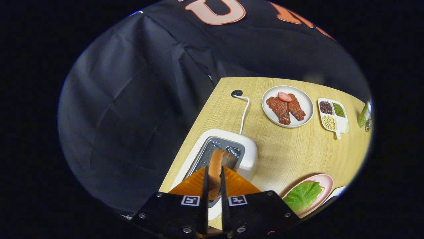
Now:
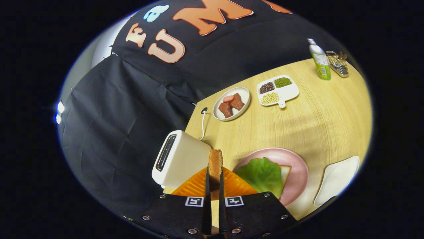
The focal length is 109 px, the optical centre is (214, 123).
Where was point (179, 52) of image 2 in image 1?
[232, 17]
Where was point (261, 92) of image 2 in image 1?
[321, 109]
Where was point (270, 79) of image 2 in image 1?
[329, 100]
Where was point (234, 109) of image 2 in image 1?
[291, 114]
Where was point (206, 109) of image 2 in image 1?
[239, 92]
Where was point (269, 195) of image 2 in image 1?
on the gripper
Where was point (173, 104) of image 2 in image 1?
[185, 70]
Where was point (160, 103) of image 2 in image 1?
[169, 65]
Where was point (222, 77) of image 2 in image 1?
[267, 62]
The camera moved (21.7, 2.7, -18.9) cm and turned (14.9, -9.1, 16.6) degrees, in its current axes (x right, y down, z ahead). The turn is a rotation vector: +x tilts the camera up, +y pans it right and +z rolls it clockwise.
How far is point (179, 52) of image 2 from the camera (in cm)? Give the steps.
Match in image 1: (232, 17)
Lens distortion: too large to triangulate
Depth by eye ≈ 57.4 cm
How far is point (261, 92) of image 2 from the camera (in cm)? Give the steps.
Match in image 1: (321, 109)
Lens distortion: too large to triangulate
Depth by eye ≈ 40.3 cm
